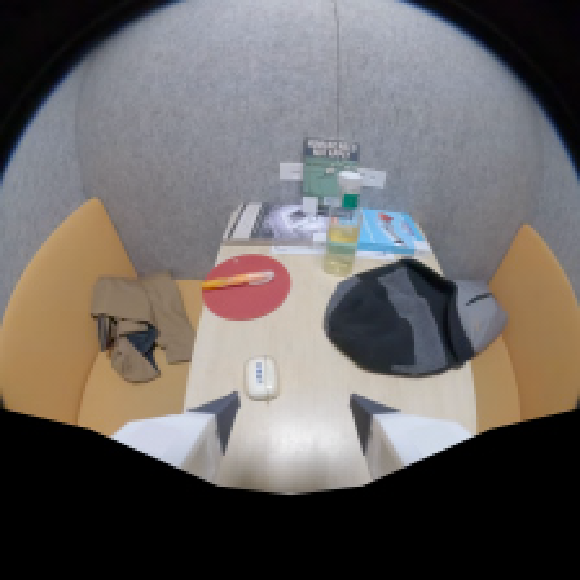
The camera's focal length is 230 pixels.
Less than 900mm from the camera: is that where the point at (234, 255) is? yep
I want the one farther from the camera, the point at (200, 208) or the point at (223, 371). point at (200, 208)
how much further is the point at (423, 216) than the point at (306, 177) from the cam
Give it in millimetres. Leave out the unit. 79
